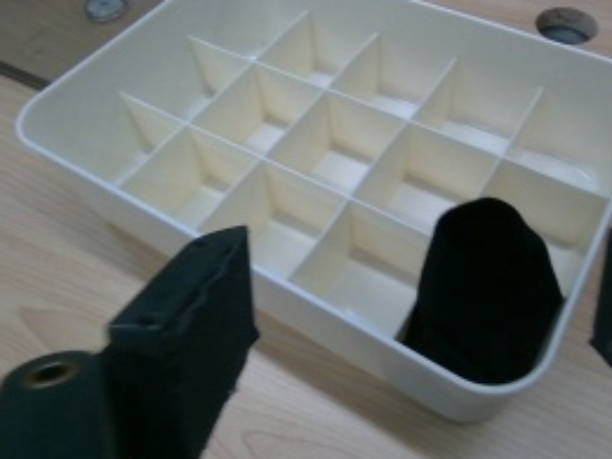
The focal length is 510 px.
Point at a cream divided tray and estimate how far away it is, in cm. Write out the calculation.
Position in the image: (278, 149)
Endpoints: (145, 19), (587, 270)
Apparent size = sqrt((587 - 145)^2 + (270 - 19)^2) = 508 px
Physical size ≈ 30.5 cm
Depth = focal length * physical size / apparent size = 510 * 30.5 / 508 = 30.6 cm
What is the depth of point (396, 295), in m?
0.281
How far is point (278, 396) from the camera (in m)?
0.256
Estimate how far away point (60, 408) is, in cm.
5.7
